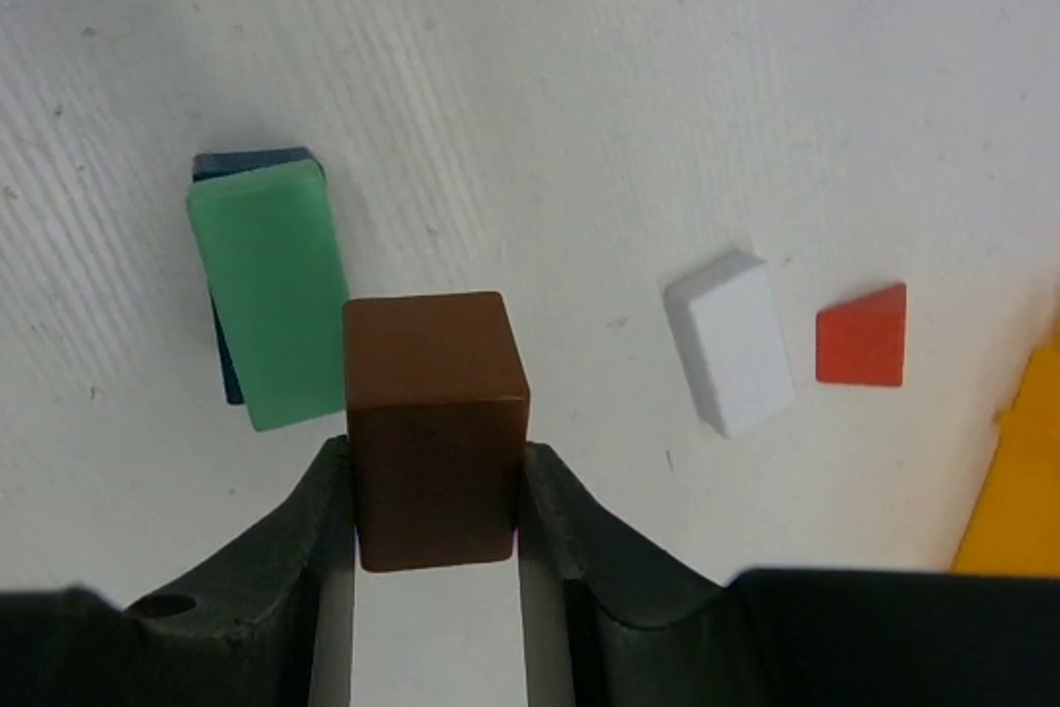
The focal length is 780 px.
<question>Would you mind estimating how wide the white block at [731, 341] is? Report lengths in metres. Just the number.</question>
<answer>0.03</answer>
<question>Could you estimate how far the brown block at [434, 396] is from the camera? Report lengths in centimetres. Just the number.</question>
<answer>12</answer>
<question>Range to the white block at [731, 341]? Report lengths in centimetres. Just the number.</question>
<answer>25</answer>
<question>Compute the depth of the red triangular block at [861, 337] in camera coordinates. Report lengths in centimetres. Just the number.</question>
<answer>27</answer>
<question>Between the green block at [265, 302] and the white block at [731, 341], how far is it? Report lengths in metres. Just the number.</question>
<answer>0.16</answer>
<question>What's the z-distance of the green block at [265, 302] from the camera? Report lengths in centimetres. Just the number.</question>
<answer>17</answer>
